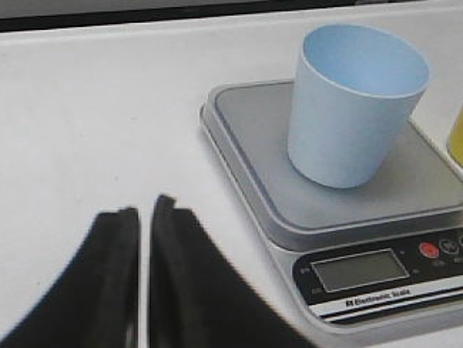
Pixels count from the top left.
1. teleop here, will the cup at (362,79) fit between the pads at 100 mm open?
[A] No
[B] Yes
B
